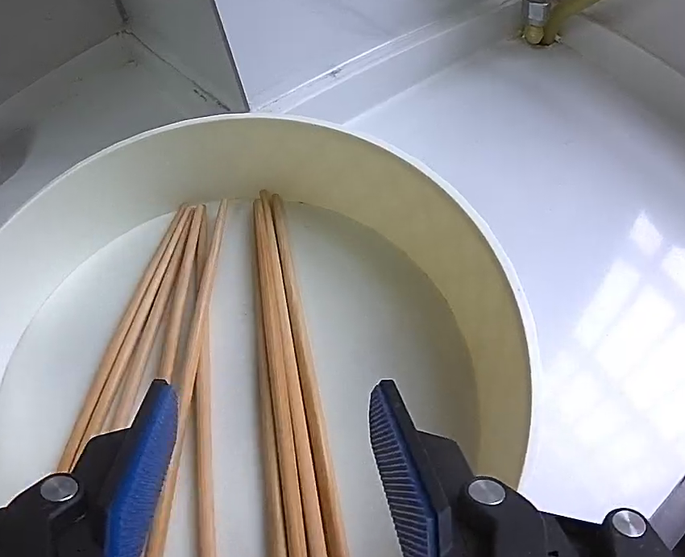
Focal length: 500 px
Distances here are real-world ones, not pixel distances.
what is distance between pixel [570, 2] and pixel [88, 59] approx. 0.475 m
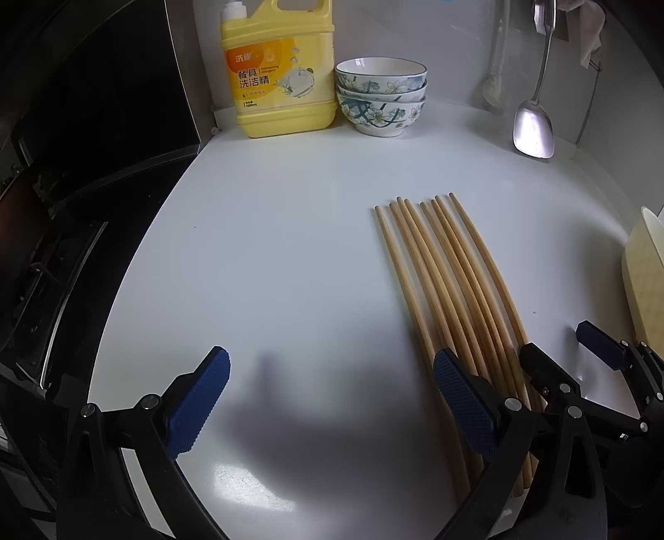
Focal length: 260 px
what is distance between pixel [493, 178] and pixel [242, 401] approx. 0.334 m
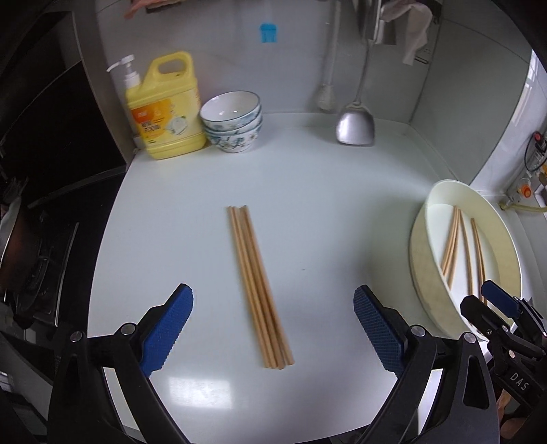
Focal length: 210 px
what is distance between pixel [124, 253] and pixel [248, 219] approx. 0.217 m
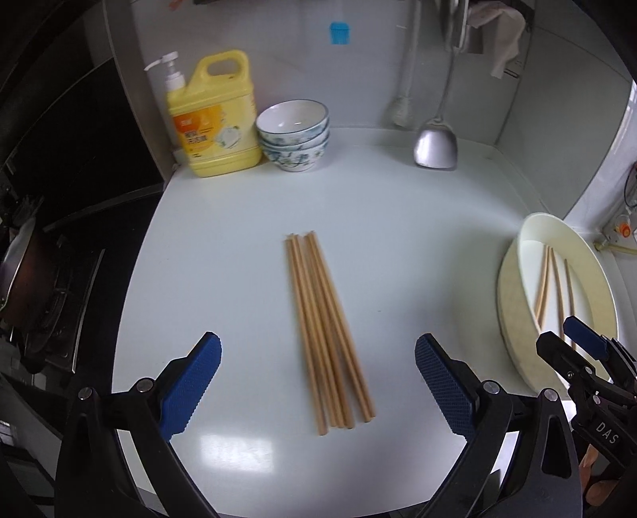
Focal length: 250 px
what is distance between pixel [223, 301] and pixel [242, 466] approx. 0.194 m
